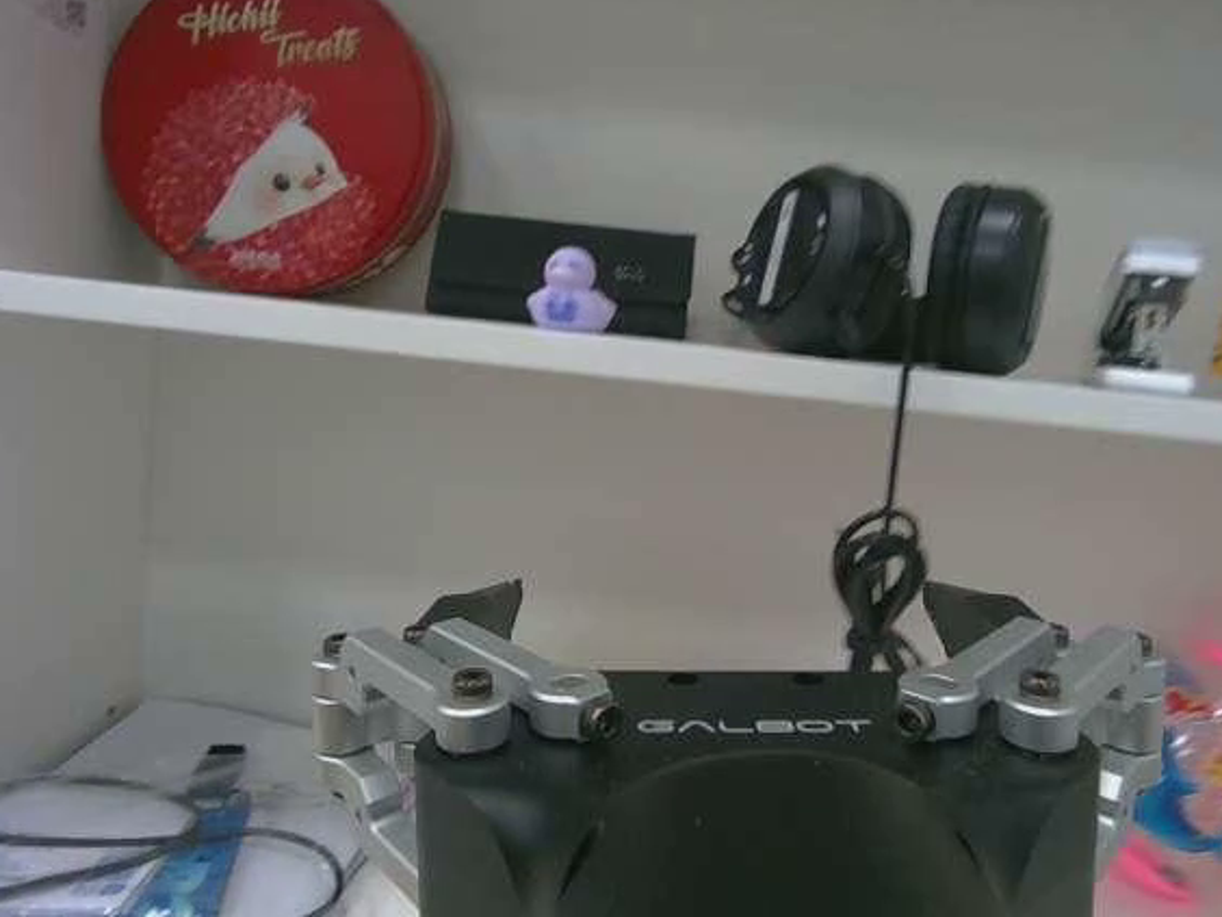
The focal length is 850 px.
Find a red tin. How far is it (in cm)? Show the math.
Pixel: (271, 124)
Endpoints: (148, 3), (399, 254)
Span in pixels = √((399 − 148)² + (254 − 3)²) = 355 px
Physical span ≈ 22.2 cm
Distance from the camera = focal length × physical span ÷ span in pixels = 850 × 22.2 ÷ 355 = 53.2 cm
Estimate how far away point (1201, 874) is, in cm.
54.7
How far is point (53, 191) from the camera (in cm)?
51.6
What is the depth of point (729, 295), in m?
0.51
